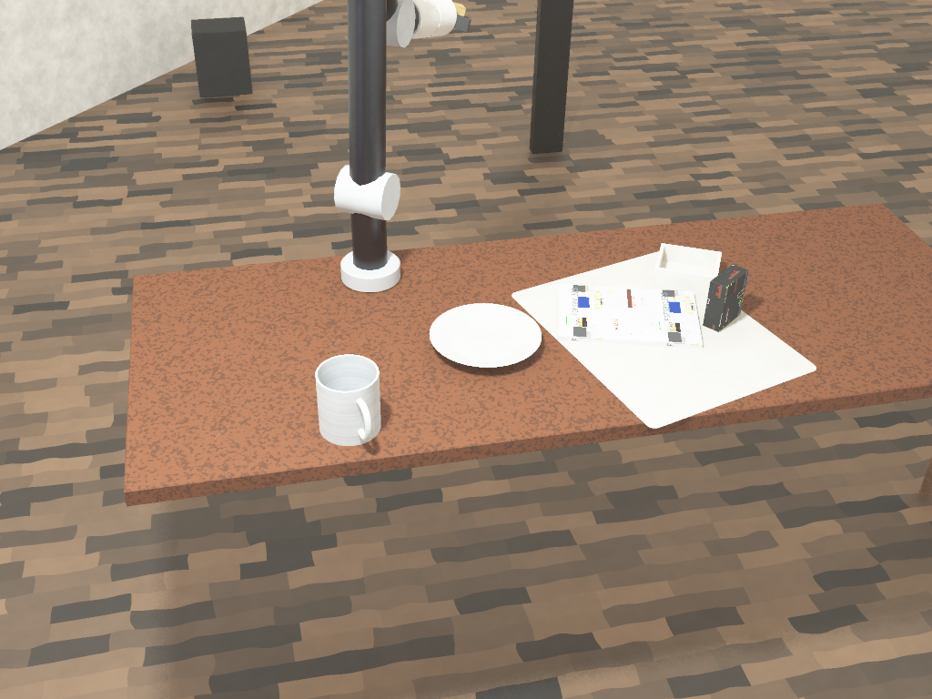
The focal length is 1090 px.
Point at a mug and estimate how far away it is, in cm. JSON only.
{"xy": [351, 408], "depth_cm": 152.1}
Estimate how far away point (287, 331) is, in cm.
179.0
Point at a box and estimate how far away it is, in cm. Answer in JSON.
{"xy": [725, 298], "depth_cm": 177.1}
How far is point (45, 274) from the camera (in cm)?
333.9
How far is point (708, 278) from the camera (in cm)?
188.7
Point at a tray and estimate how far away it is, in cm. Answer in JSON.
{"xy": [686, 268], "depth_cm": 197.0}
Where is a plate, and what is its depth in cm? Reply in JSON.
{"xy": [485, 335], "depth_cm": 178.5}
